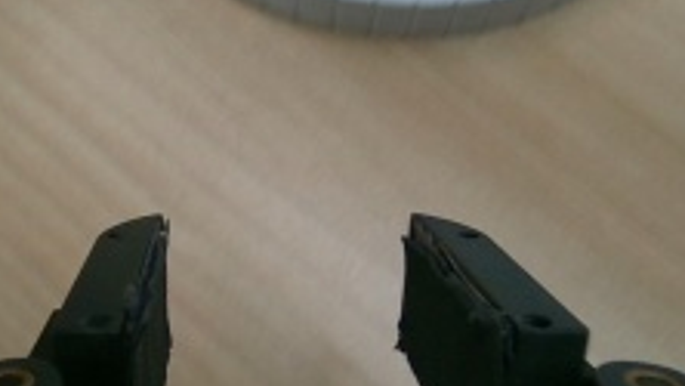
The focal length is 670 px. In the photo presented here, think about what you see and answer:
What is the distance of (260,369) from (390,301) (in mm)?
35

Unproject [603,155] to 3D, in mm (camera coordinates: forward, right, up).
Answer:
(183, 65, 9)

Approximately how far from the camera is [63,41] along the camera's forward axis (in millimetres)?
182

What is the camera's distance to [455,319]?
0.287 feet

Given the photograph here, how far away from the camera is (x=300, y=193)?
173mm

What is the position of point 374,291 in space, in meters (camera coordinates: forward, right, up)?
(0.166, 0.007, -0.024)

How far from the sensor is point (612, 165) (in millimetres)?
183

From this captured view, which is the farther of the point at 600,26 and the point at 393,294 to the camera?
the point at 600,26

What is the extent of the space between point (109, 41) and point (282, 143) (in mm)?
58

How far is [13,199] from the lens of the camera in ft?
0.54

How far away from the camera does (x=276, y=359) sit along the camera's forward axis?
158 millimetres

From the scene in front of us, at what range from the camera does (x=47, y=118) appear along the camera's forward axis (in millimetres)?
174

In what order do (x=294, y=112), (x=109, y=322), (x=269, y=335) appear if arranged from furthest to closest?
(x=294, y=112), (x=269, y=335), (x=109, y=322)

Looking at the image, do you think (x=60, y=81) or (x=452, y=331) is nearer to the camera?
(x=452, y=331)

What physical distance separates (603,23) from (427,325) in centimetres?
13.1

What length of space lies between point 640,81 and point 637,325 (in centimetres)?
6.4

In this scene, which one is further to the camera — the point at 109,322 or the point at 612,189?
the point at 612,189

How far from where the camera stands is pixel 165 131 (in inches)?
6.90

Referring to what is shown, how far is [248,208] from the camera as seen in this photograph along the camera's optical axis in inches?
6.70

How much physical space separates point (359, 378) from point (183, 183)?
6.6 cm

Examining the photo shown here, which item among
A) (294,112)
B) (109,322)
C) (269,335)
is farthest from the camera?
(294,112)

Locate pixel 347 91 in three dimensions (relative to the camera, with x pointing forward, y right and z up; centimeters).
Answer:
(18.4, 0.0, 2.7)

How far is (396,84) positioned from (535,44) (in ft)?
0.13
